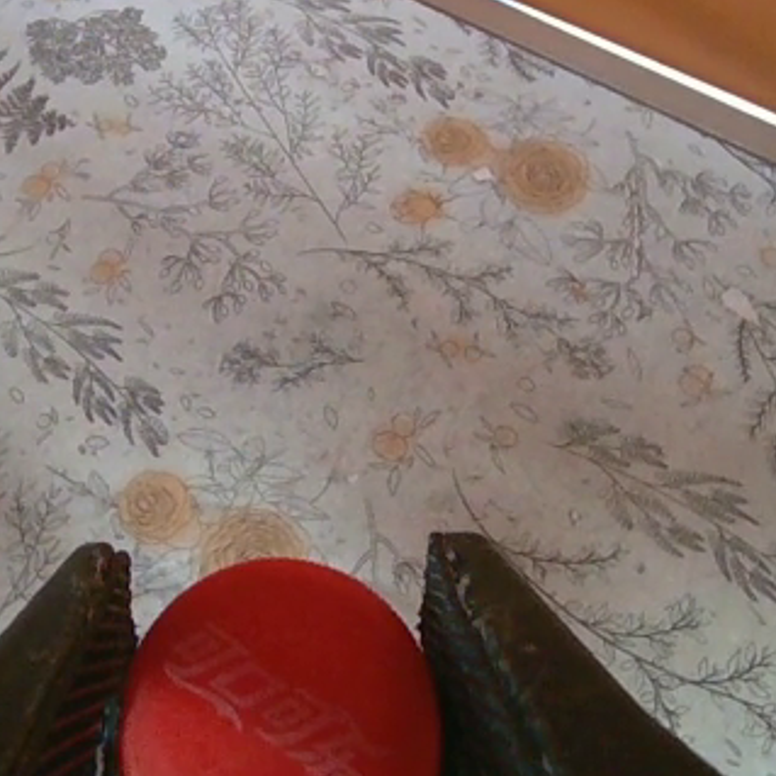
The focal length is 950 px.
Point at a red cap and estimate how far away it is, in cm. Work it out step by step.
Location: (280, 723)
Endpoints: (125, 701), (434, 701)
Apparent size = 434 - 125 = 309 px
Actual size ≈ 2.7 cm
Distance from the camera = focal length * actual size / apparent size = 950 * 2.7 / 309 = 8.3 cm
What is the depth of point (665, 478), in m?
0.334
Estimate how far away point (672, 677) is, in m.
0.301
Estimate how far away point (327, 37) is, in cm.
45.8
